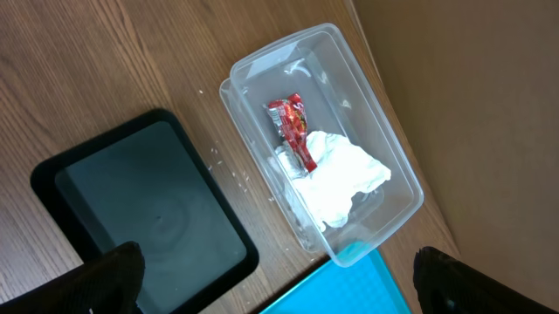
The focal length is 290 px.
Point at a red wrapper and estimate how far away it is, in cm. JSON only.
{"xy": [286, 109], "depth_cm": 47.1}
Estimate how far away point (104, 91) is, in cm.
40.2
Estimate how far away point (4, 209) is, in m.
0.353
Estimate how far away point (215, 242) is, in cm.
43.2
